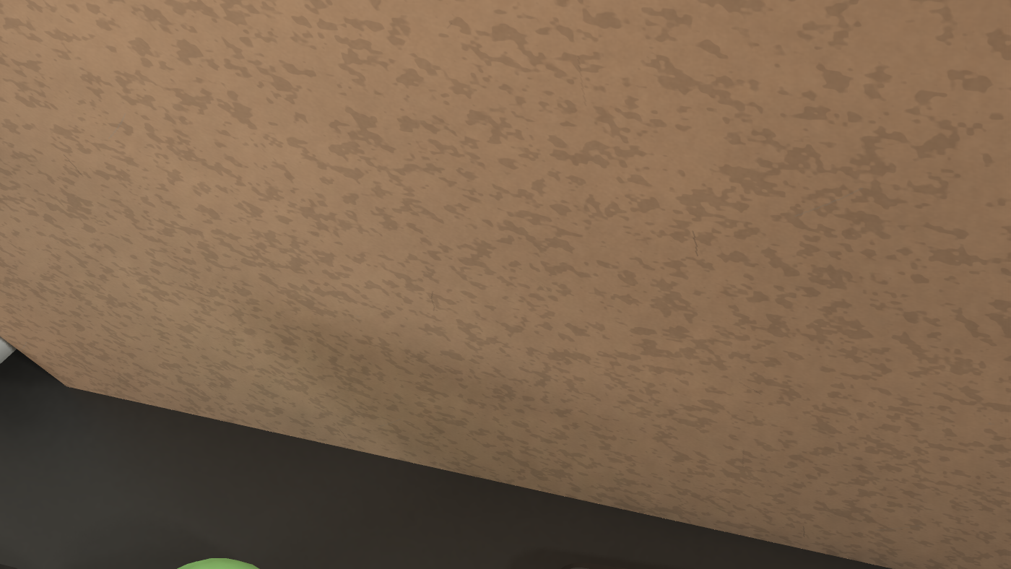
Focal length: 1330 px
The image puts the surface at column 422, row 393 at a depth of 31.3cm.
The image puts the surface at column 904, row 268 at a depth of 19.2cm.
The image puts the surface at column 232, row 357 at a depth of 33.7cm.
The image puts the surface at column 649, row 557 at a depth of 33.2cm.
The image puts the surface at column 155, row 332 at a depth of 34.0cm.
The image puts the surface at column 37, row 218 at a depth of 29.4cm.
